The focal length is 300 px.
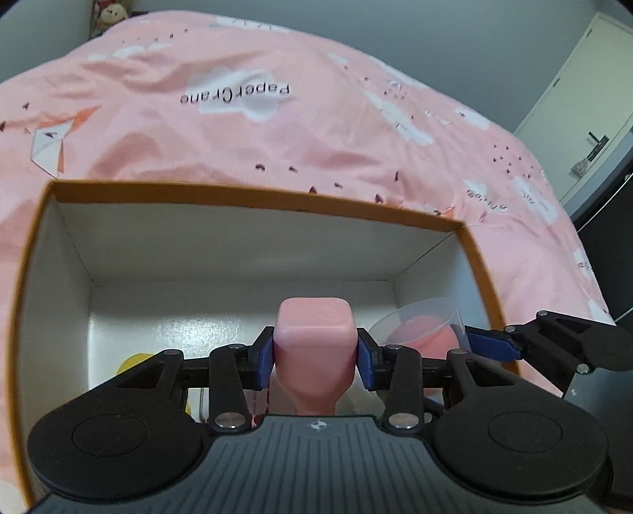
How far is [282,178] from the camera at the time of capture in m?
0.278

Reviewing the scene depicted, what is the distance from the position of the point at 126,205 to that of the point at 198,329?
0.366 ft

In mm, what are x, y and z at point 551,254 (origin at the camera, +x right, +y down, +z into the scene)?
(302, -13, 294)

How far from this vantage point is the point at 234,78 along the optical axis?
37.5 centimetres

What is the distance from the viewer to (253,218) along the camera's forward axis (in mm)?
167

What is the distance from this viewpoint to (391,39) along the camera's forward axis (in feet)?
4.726

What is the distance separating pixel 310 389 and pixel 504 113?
2653 mm

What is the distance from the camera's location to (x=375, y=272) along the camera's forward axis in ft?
0.915

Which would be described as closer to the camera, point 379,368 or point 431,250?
point 379,368

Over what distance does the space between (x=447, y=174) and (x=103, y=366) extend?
596 millimetres

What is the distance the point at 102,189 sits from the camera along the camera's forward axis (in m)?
0.113

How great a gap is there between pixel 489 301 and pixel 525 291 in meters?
0.104

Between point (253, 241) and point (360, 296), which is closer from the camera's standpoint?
point (253, 241)

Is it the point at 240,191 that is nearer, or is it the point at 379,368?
the point at 379,368

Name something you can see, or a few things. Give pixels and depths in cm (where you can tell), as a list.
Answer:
- white door (585, 99)
- square rounded cap (314, 336): 12.4 cm

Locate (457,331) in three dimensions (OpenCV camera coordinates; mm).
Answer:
(83, 39, 158)

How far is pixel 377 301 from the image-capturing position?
11.39 inches

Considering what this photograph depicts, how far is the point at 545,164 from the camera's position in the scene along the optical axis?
1.684m
